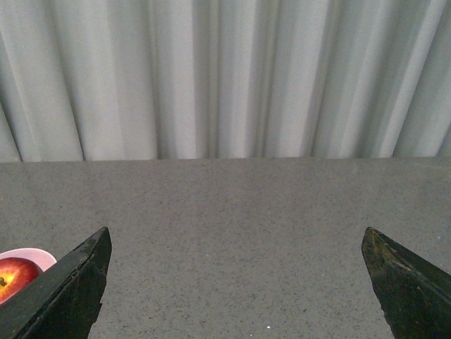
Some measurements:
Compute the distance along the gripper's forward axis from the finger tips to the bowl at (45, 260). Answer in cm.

21.5 cm

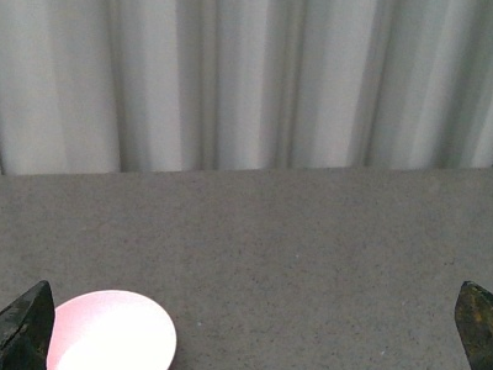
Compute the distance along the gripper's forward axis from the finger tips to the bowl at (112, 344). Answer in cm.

23.9 cm

